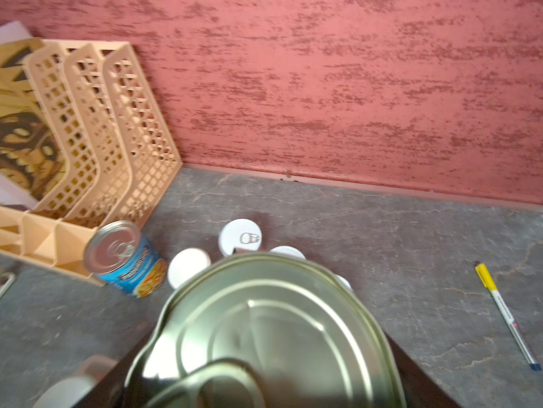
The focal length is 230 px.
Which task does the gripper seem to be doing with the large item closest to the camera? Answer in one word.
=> Grasping
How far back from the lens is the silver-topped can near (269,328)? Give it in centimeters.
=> 7.8 cm.
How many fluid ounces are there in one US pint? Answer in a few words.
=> 16 US fluid ounces
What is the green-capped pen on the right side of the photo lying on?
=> The pen's cap is yellow, not green, and it is lying on the grey surface.
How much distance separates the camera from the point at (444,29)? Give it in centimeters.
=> 32.5 cm.
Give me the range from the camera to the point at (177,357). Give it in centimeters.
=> 7.1 cm.
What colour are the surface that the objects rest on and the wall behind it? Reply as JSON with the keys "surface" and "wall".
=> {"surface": "grey", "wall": "pinkish red"}
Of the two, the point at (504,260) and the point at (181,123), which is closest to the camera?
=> The point at (504,260).
